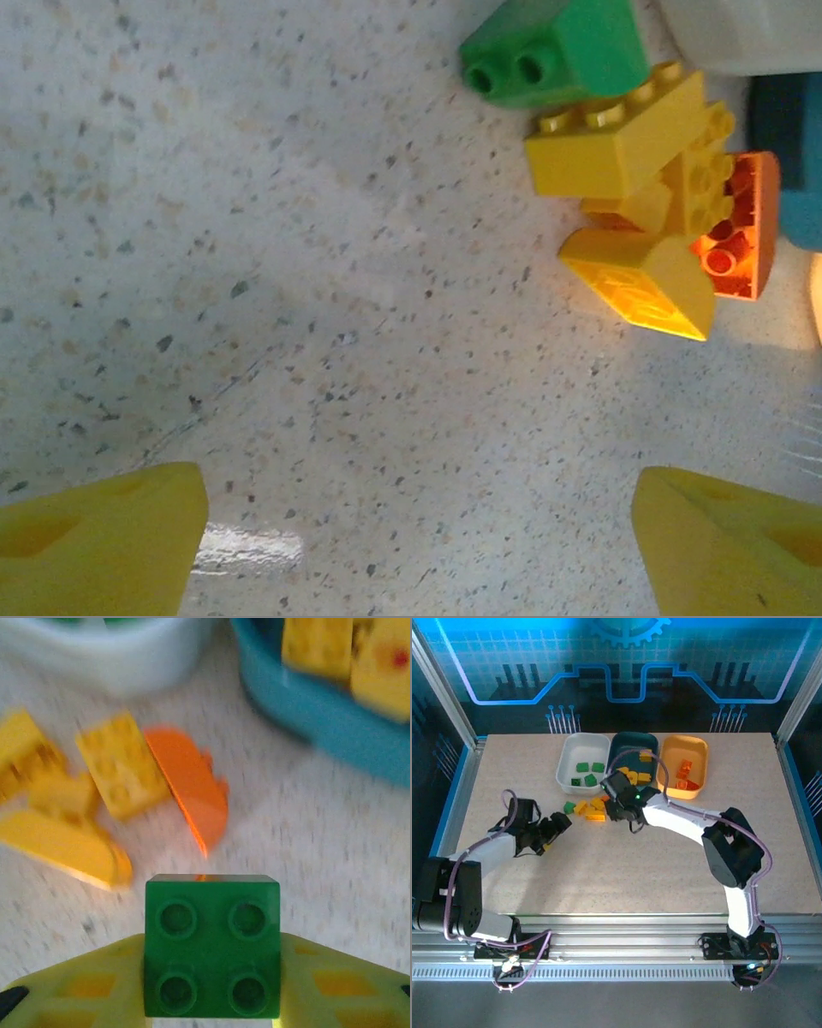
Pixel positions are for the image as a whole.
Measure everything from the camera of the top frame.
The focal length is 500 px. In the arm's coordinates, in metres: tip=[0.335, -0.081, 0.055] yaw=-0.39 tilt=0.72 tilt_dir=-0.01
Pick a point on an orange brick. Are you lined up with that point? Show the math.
Orange brick: at (743, 231)
Where the gripper would land if it went straight down: (309, 412)
Offset right in the image ≈ 0.182 m
Offset up in the image ≈ 0.039 m
Image right, in the arm's axes = (cos(yaw), sin(yaw)) = (cos(-0.39), sin(-0.39)) = (0.925, -0.380)
Image up, in the arm's axes = (-sin(yaw), cos(yaw)) = (0.380, 0.925)
Move = offset right × image right + offset up × image up = 0.182 × (0.925, -0.380) + 0.039 × (0.380, 0.925) = (0.183, -0.033) m
New position = tip + move = (0.335, -0.081) + (0.183, -0.033) = (0.518, -0.114) m
Distance to move = √(0.183² + (-0.033)²) = 0.186 m
Lined up (within 0.02 m)? 0.186 ≥ 0.02, so no
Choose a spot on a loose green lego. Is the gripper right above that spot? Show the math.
Loose green lego: at (559, 51)
Where the gripper would land if it went straight down: (309, 412)
Offset right in the image ≈ 0.050 m
Offset up in the image ≈ 0.086 m
Image right, in the arm's axes = (cos(yaw), sin(yaw)) = (cos(-0.39), sin(-0.39)) = (0.925, -0.380)
Image up, in the arm's axes = (-sin(yaw), cos(yaw)) = (0.380, 0.925)
Move = offset right × image right + offset up × image up = 0.050 × (0.925, -0.380) + 0.086 × (0.380, 0.925) = (0.079, 0.061) m
New position = tip + move = (0.335, -0.081) + (0.079, 0.061) = (0.414, -0.020) m
Distance to move = √(0.079² + 0.061²) = 0.100 m
Lined up (within 0.02 m)? 0.100 ≥ 0.02, so no
